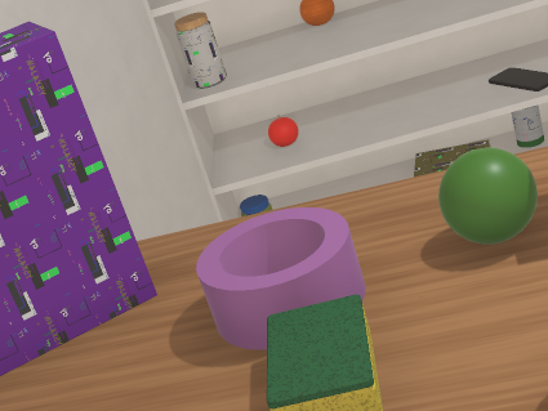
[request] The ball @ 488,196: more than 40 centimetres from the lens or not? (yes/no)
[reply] yes
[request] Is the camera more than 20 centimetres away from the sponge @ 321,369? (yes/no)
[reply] yes
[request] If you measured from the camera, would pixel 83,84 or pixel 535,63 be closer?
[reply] pixel 83,84
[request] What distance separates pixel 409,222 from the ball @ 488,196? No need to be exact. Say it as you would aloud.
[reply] eleven centimetres
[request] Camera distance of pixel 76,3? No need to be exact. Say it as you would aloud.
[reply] one hundred seventy-one centimetres
